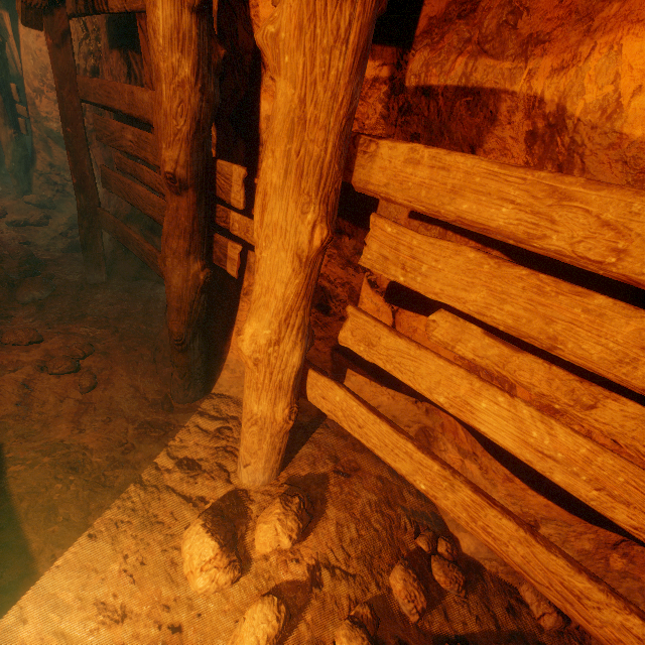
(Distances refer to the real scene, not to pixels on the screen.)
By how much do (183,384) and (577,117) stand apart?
3.06 m

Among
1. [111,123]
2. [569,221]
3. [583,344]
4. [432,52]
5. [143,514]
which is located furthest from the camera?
[111,123]

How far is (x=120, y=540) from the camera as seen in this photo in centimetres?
195

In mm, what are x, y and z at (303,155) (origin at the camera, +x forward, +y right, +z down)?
(1319, -76, -682)

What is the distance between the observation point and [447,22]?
1411 mm

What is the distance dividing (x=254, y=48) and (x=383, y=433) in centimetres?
247

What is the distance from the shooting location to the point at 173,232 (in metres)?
2.27

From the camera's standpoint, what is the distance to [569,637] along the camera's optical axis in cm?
205

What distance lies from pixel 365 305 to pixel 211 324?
1.50 m

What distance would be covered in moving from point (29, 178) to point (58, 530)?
278 inches

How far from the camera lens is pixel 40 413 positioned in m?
2.62

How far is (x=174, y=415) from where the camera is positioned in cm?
290

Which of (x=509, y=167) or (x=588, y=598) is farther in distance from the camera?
(x=588, y=598)

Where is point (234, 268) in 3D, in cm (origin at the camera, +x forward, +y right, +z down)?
(235, -64, -39)

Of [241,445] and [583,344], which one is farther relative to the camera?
[241,445]

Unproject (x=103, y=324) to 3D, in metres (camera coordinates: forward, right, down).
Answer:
(3.66, -2.49, 0.02)

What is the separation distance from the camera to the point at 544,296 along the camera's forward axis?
1143 millimetres

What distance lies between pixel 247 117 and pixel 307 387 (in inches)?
77.3

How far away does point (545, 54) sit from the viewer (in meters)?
1.23

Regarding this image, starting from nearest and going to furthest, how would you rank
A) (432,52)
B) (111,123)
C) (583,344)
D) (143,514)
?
(583,344), (432,52), (143,514), (111,123)

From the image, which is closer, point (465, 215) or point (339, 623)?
point (465, 215)

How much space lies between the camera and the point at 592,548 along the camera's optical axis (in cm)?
192

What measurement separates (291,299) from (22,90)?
9745mm
